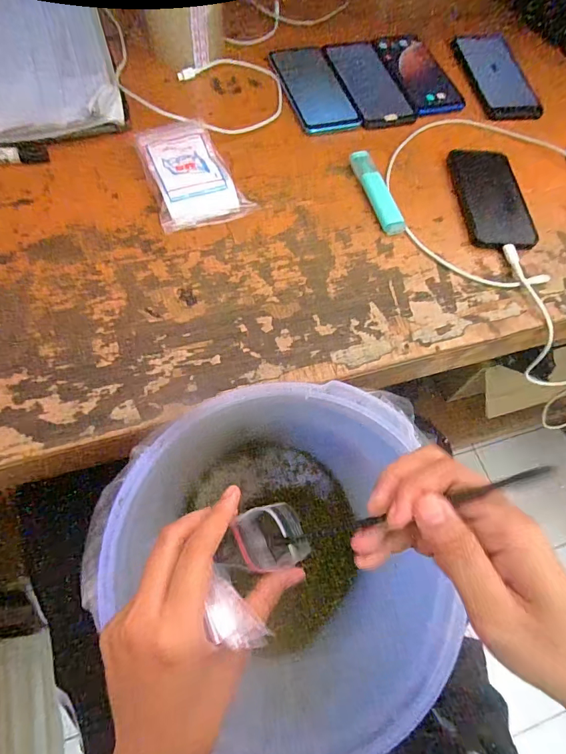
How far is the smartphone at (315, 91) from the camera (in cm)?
53.9
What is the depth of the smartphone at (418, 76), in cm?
56.6
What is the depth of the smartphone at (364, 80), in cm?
55.0
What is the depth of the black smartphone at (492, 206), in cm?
47.2
